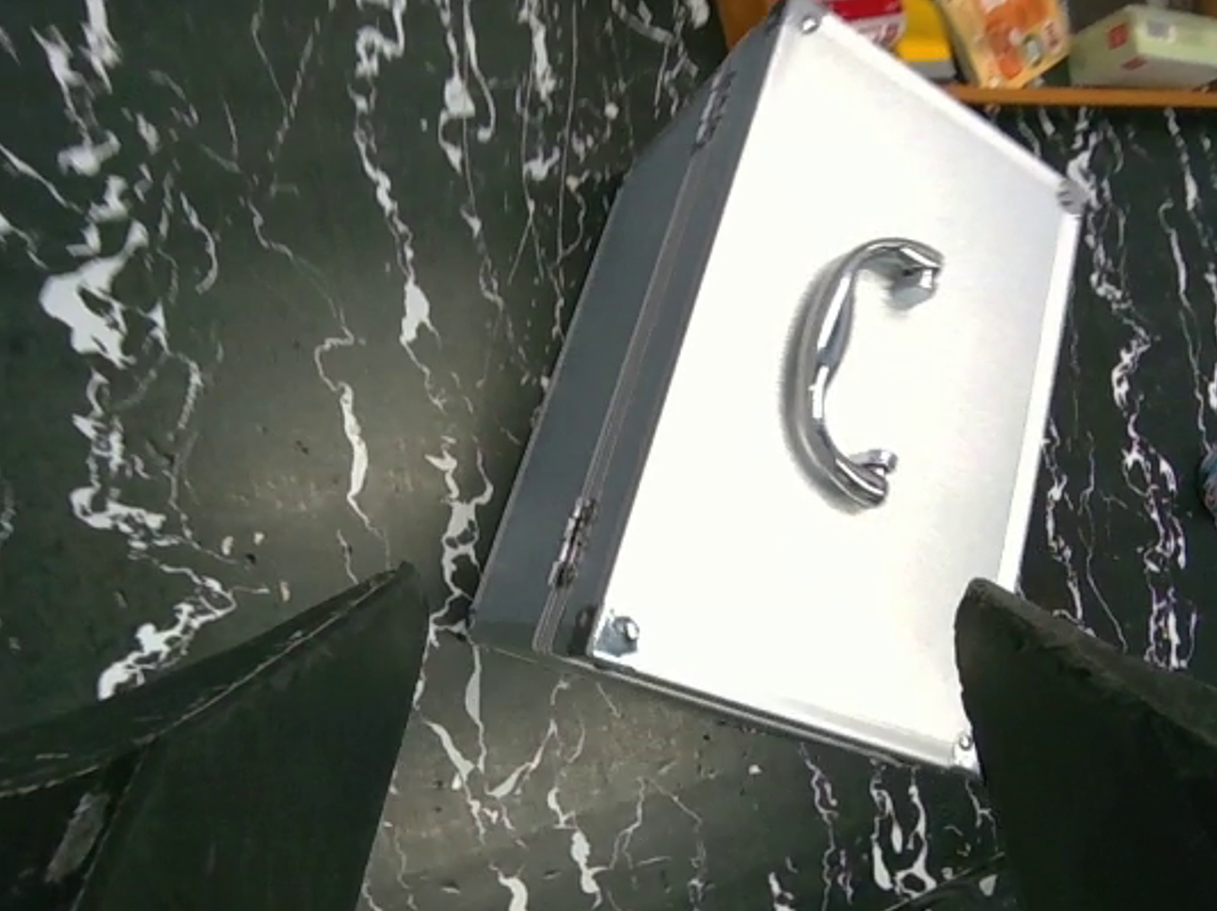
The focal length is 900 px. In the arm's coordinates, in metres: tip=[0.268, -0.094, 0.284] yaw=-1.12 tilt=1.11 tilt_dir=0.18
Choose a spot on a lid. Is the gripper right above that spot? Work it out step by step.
Lid: pixel (791, 603)
Going straight down, the gripper lands at: (391, 614)
Gap right in the image ≈ 0.095 m
Gap up in the image ≈ 0.003 m
Image right, in the arm's axes = (cos(yaw), sin(yaw)) = (cos(-1.12), sin(-1.12)) = (0.436, -0.900)
Image up, in the arm's axes = (-sin(yaw), cos(yaw)) = (0.900, 0.436)
Move = gap right × image right + gap up × image up = 0.095 × (0.436, -0.900) + 0.003 × (0.900, 0.436) = (0.044, -0.084) m
Goal = tip + move = (0.268, -0.094) + (0.044, -0.084) = (0.312, -0.178) m
Length of the move = √(0.044² + (-0.084)²) = 0.095 m
Lined up (within 0.02 m)? 0.095 ≥ 0.02, so no
